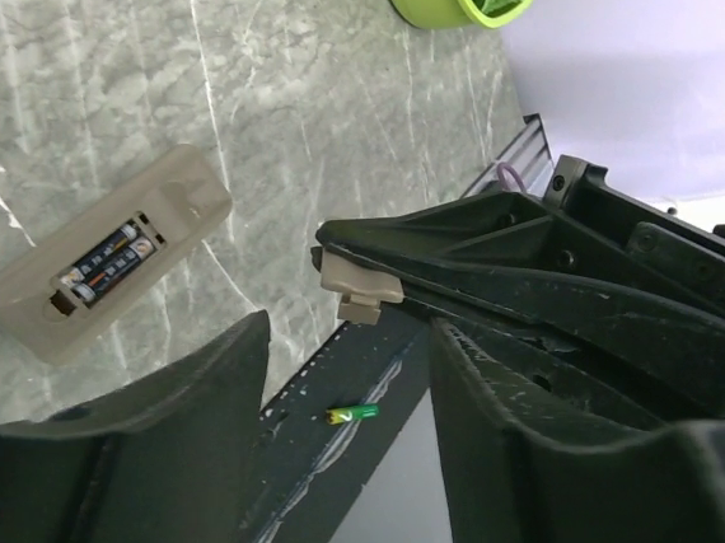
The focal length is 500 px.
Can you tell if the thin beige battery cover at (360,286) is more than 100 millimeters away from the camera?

Yes.

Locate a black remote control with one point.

Not visible.

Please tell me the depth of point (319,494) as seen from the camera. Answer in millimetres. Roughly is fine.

360 millimeters.

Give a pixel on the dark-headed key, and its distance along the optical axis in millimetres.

Can't see any dark-headed key.

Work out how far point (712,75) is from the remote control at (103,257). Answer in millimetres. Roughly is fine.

669 millimeters.

